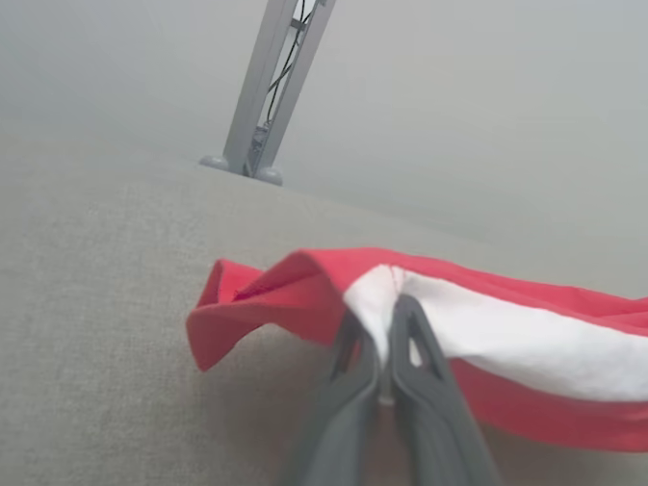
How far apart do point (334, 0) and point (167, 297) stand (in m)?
0.474

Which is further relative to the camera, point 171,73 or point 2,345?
point 171,73

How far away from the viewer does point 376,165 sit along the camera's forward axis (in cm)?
71.8

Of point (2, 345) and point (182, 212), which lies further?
point (182, 212)

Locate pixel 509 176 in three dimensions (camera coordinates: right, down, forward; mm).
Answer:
(307, -112, 757)

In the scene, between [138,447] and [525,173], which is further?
[525,173]

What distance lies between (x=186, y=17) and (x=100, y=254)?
41.2cm

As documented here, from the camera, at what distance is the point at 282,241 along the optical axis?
33.2 cm

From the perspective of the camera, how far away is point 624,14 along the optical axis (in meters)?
0.622

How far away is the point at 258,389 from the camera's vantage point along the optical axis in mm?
219

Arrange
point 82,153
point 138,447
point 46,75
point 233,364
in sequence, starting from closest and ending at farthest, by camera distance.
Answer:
point 138,447 → point 233,364 → point 82,153 → point 46,75

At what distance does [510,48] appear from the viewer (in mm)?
636

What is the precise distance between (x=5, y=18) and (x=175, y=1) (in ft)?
0.577

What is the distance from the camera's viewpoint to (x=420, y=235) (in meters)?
0.454

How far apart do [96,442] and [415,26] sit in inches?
23.26

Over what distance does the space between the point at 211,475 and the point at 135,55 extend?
53.7cm

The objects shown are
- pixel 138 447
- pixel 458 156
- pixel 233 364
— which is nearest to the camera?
pixel 138 447

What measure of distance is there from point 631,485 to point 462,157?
55.1 centimetres

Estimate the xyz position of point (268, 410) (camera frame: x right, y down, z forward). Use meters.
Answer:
(-0.024, 0.074, 0.211)

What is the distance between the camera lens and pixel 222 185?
37.8cm

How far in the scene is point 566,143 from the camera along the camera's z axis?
73.3 cm

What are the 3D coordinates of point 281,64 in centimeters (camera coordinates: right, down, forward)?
(-5.1, -22.4, 62.3)

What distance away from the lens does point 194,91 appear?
2.043 feet
